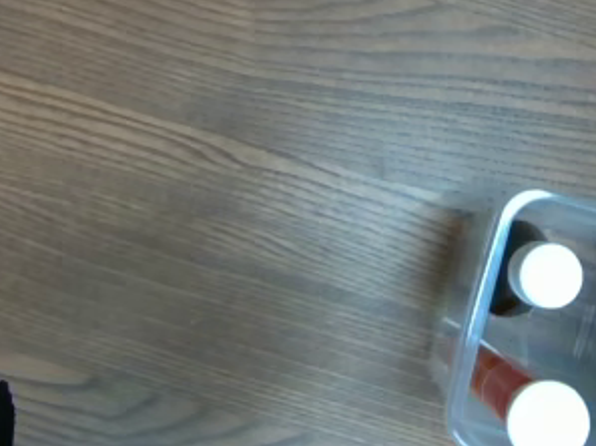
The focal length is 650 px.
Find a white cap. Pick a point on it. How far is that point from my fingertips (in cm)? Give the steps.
Where the fingertips would meet: pixel (314, 417), depth ≈ 9.5 cm
White cap: pixel (548, 418), depth ≈ 26.5 cm
Ahead = object depth − fingertip depth = 26.5 − 9.5 = 17.0 cm
Right of the fingertips ≈ 9.4 cm
Down from the fingertips ≈ 6.1 cm
Straight-line distance = √(ahead² + right² + down²) = √(17.0² + 9.4² + 6.1²) = 20.4 cm
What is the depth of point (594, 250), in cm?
41.5
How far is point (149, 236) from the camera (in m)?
0.40
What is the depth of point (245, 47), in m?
0.41
